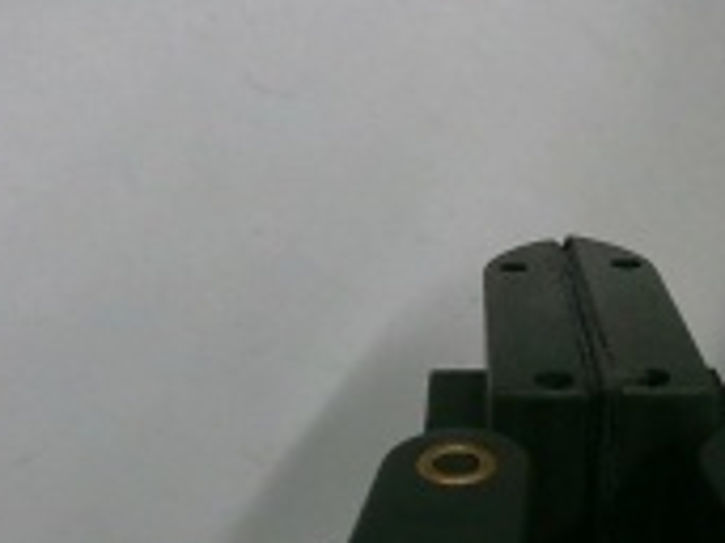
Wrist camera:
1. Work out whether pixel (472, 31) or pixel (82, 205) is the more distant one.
pixel (472, 31)
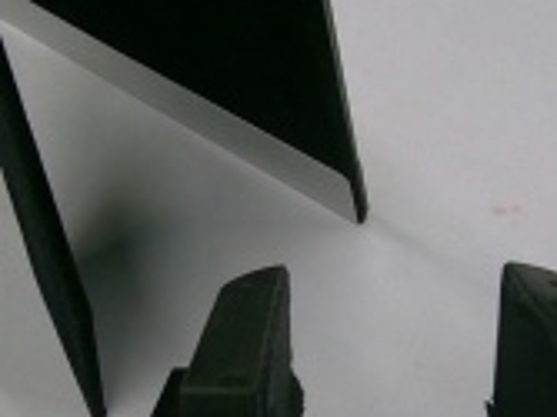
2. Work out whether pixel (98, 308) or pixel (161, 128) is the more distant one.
pixel (161, 128)
